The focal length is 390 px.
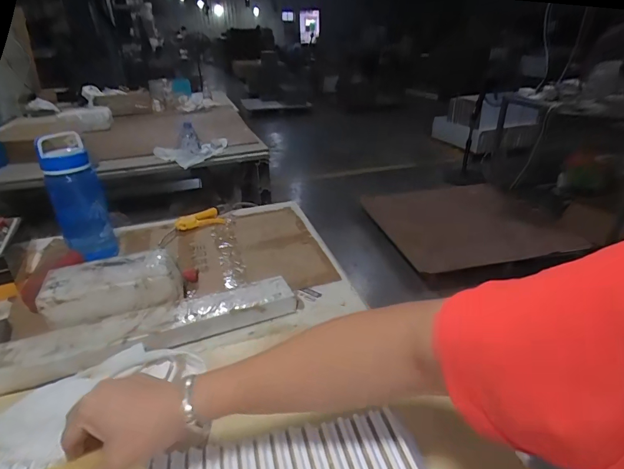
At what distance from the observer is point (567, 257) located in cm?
200.5

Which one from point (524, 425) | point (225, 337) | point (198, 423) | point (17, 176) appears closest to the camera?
point (524, 425)

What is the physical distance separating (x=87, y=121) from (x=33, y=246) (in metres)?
1.29

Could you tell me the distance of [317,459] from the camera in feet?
1.29

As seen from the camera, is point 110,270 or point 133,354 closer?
point 133,354

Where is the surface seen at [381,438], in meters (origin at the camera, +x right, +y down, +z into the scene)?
(0.072, 0.211, 0.404)

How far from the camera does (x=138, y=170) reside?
59.68 inches

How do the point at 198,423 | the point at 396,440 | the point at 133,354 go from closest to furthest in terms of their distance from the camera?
1. the point at 198,423
2. the point at 396,440
3. the point at 133,354

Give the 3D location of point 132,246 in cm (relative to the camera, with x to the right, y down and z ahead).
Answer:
(-46.9, 3.1, 101.9)

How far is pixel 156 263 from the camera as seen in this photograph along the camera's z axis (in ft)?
2.30

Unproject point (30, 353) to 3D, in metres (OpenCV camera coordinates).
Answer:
(-0.425, 0.179, 0.590)

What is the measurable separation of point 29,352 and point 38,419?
5.71 inches

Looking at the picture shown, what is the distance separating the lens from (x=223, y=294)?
0.70 meters

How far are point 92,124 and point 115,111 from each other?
28.4 centimetres

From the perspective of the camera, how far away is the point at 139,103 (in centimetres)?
229.2

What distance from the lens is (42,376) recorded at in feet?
1.86

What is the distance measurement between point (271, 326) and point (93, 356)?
0.909 feet

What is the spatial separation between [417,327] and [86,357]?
518 mm

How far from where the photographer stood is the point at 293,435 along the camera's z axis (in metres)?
0.42

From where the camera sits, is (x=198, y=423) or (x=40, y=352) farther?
(x=40, y=352)

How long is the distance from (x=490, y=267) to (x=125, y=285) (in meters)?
1.95

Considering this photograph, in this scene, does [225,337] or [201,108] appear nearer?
[225,337]

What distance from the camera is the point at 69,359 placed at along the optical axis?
585 mm
